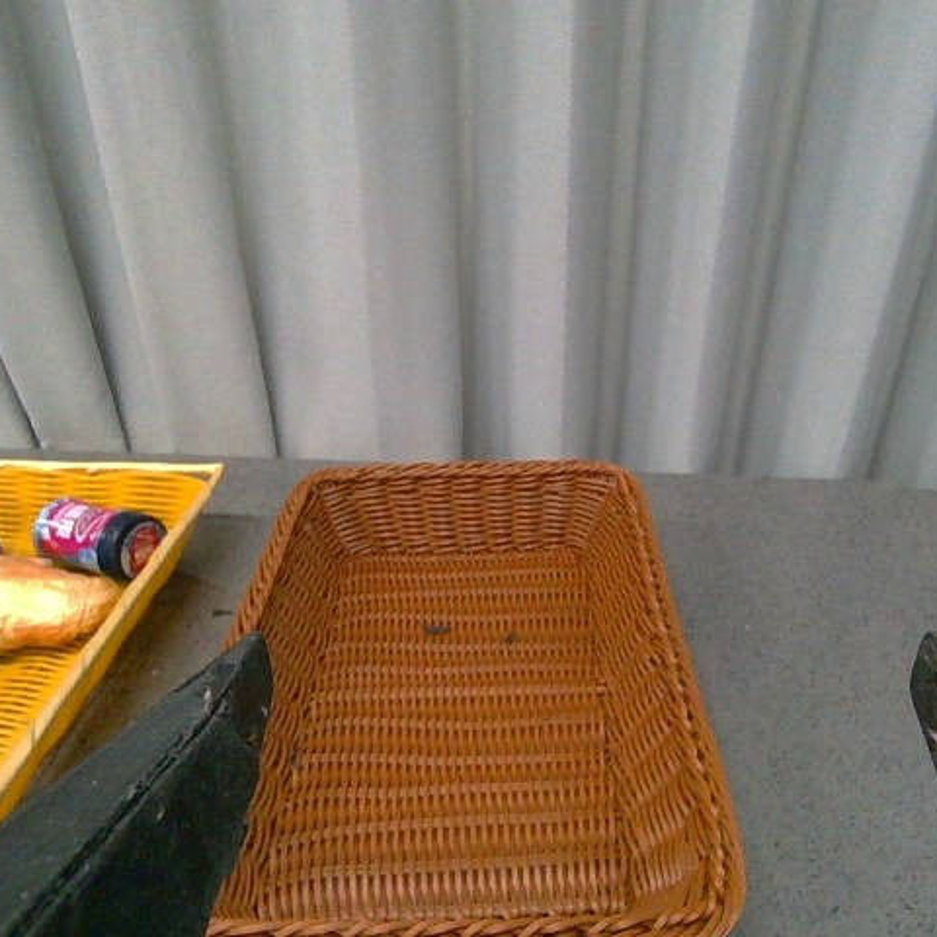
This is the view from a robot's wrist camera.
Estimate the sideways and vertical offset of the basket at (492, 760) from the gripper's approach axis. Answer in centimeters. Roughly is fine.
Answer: 2 cm left; 26 cm down
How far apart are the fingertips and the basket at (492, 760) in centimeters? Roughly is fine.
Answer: 33 cm
